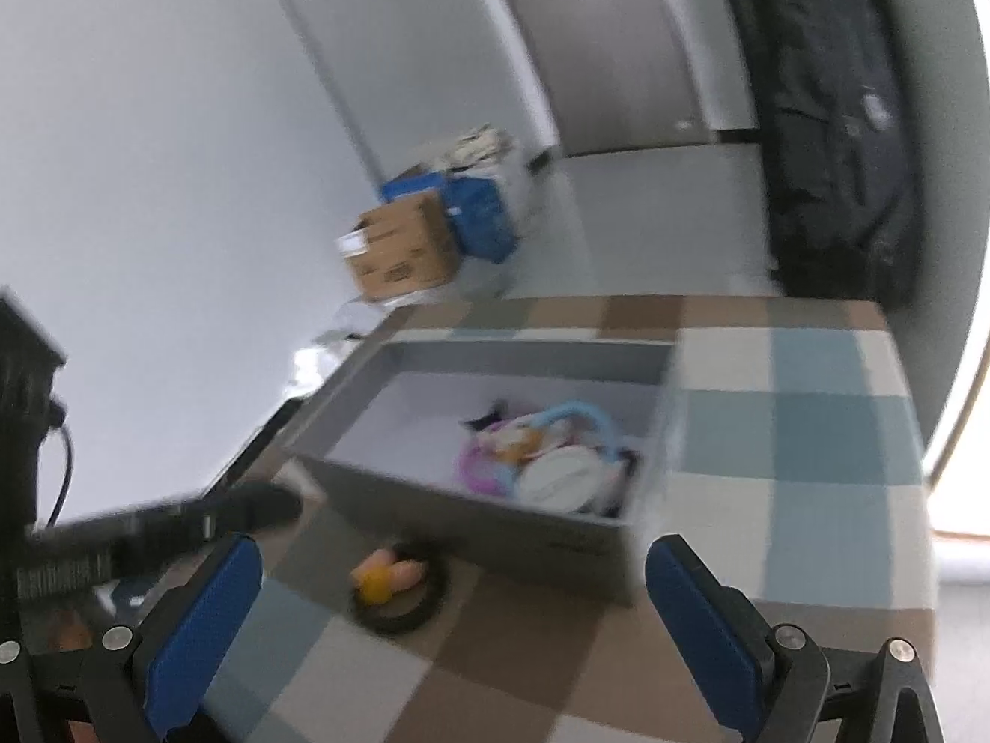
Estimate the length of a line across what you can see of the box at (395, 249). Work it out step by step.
Physical size ≈ 29.2 cm
Opposite edges: (349, 265), (449, 231)
Size in the image = √((449 - 349)² + (265 - 231)²) = 106 px
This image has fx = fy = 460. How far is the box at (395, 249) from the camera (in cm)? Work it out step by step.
Depth = focal length · physical size / size in the image = 460 · 29.2 / 106 = 126.7 cm
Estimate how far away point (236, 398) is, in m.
1.079
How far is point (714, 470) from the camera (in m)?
0.201
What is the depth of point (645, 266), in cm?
119.8
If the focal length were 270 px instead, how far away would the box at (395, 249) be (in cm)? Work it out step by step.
Depth = focal length · physical size / size in the image = 270 · 29.2 / 106 = 74.4 cm
